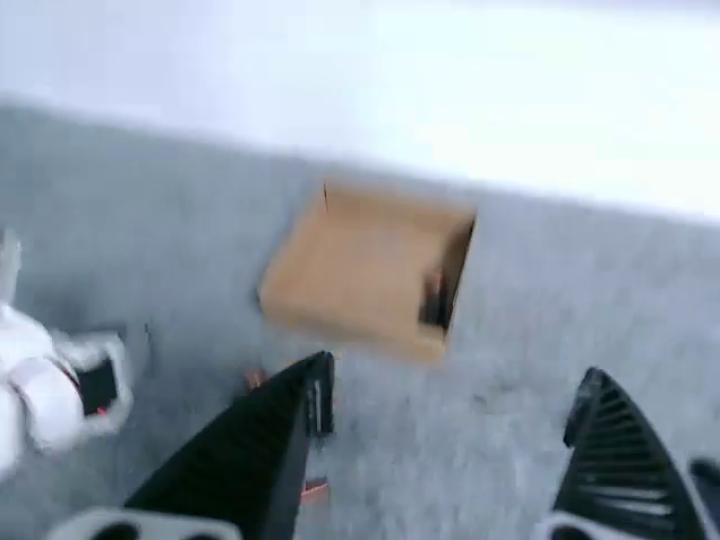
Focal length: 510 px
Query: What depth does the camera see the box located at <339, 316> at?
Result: 15.9 in.
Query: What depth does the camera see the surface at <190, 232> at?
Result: 19.7 in.
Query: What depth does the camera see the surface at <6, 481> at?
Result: 14.2 in.
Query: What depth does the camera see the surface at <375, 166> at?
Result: 21.7 in.
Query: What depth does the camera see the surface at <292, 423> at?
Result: 3.9 in.
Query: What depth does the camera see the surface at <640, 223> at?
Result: 19.0 in.
